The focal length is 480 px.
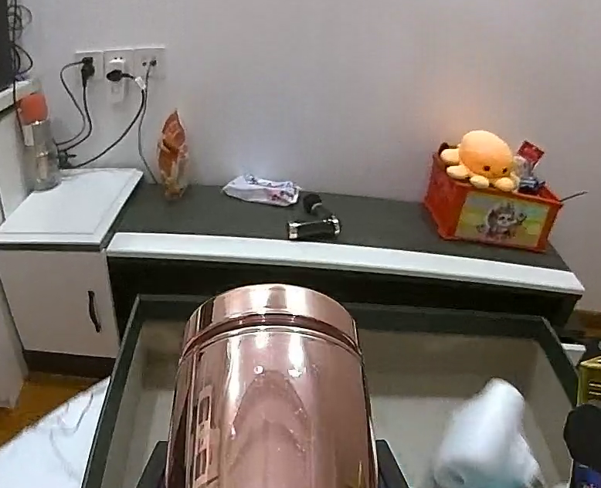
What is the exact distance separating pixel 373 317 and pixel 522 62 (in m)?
1.204

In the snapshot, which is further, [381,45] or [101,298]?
[381,45]

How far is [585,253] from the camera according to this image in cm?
149.1

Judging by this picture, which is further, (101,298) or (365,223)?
(365,223)

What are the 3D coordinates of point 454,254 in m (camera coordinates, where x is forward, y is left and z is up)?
(1.135, -0.380, -0.016)

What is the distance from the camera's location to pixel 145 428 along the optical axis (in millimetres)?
255

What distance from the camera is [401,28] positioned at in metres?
1.141

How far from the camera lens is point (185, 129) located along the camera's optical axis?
1.246m

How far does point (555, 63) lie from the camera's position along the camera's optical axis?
1.175 meters

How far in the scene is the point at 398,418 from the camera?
0.286 m

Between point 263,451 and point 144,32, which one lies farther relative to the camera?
point 144,32

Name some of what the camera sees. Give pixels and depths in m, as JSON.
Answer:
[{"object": "box", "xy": [117, 408], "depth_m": 0.218}, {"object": "copper jar", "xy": [269, 408], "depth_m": 0.084}]

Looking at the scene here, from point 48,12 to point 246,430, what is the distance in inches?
52.85

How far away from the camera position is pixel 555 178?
135.7 centimetres

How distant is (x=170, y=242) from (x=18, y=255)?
36.8 cm

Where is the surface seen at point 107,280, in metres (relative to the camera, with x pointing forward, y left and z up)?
(1.017, 0.436, -0.073)

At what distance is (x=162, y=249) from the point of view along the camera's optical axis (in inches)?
39.82

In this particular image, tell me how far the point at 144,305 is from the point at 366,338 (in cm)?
14.3
